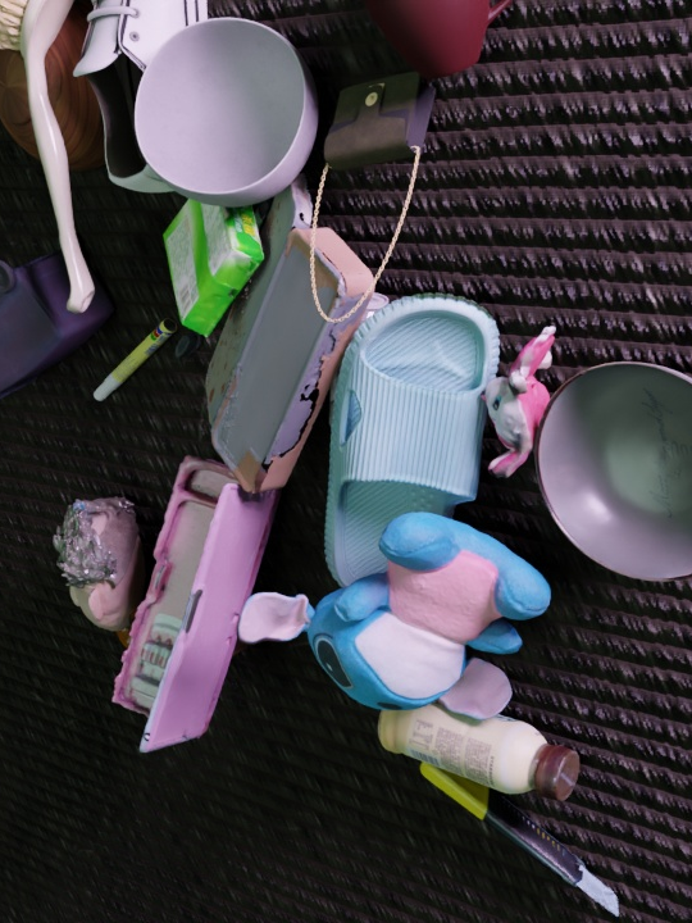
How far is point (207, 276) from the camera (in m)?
0.908
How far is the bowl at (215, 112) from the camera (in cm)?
86.3
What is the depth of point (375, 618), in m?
0.817
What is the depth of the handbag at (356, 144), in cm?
79.6
